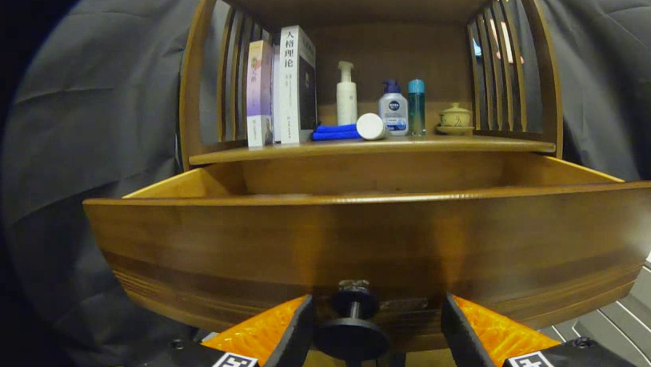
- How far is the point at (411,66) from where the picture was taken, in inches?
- 23.1 inches
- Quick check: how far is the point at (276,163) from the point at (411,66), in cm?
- 44.7 centimeters
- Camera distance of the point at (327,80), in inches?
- 25.0 inches
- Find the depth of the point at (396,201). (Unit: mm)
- 121 millimeters
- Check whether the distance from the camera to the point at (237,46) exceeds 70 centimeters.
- no
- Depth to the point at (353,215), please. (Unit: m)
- 0.127 meters
